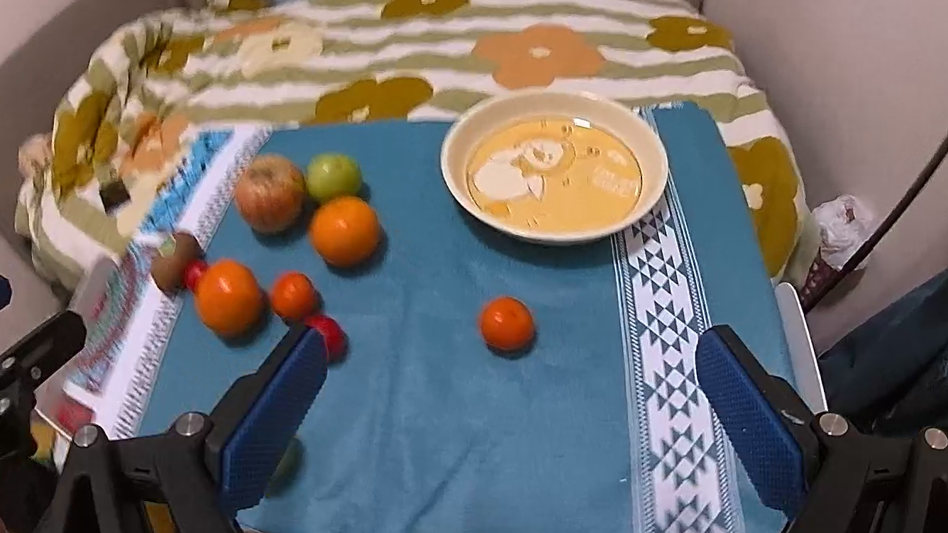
If the gripper drifted off the green apple @ (333,174) and ended up over the small dimpled orange mandarin @ (506,325), which way did it drift, right or left?
[A] right [B] left
Answer: [A]
After mirroring the image left-to-right, would the green apple @ (333,174) sit to the left or right of the small dimpled orange mandarin @ (506,325)?
[A] right [B] left
Answer: [A]
